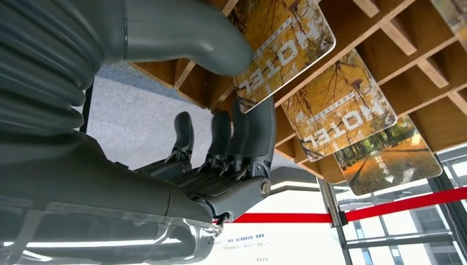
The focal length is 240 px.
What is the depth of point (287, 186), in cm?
349.5
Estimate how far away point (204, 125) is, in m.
1.864
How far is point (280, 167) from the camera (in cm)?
351.7
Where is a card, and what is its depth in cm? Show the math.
Pixel: (390, 160)
Endpoints: (349, 184), (425, 143)
Apparent size = sqrt((425 - 349)^2 + (184 - 143)^2) = 86 px
True size: about 4.9 cm
Distance from the camera = focal length * true size / apparent size = 240 * 4.9 / 86 = 13.7 cm
